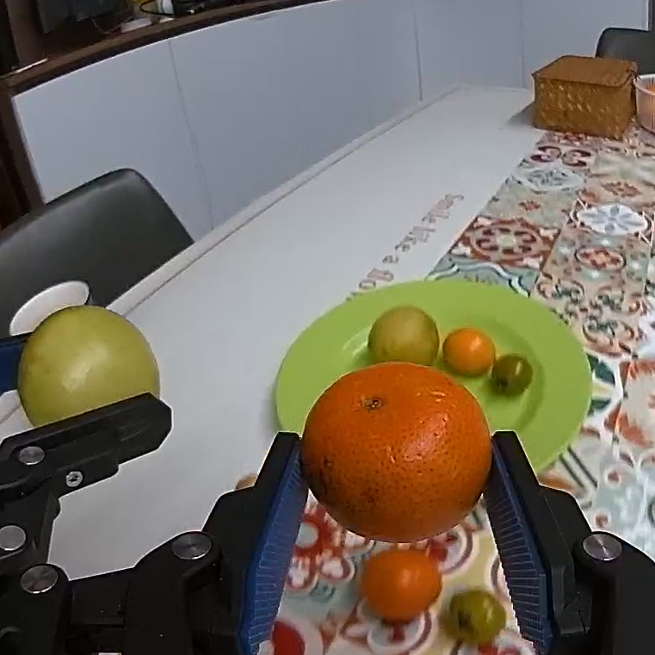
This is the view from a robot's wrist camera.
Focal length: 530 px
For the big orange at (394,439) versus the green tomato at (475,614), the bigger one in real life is the big orange.
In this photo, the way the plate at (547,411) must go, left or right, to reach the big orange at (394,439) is left.
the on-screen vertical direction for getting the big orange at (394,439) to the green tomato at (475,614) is down
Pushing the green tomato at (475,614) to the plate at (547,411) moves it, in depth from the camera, farther
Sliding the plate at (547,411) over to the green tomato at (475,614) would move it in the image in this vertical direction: down.
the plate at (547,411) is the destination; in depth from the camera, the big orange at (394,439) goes farther
